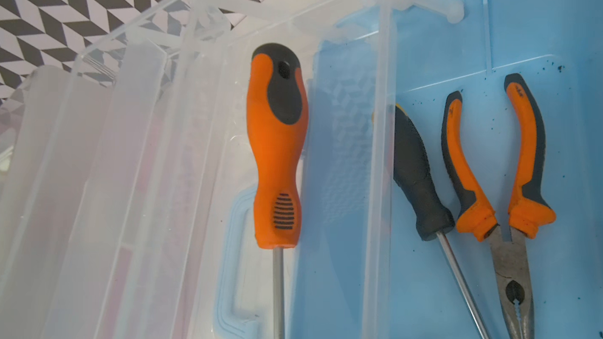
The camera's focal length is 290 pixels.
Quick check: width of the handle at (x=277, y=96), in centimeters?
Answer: 2.4 centimeters
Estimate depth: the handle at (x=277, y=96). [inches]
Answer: 5.4 inches
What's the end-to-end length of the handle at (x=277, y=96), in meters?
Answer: 0.095 meters
